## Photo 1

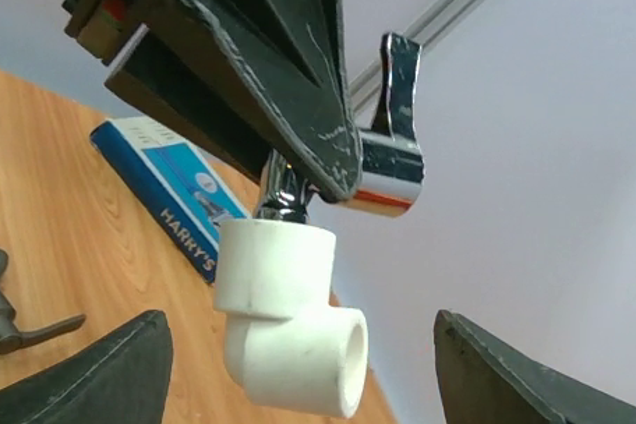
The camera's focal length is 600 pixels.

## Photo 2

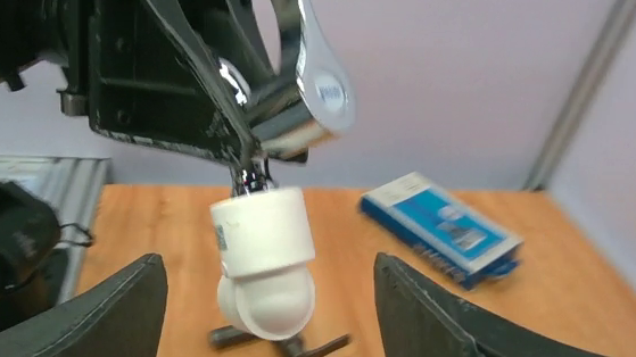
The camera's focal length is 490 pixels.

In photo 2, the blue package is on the right.
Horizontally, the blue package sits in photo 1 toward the left.
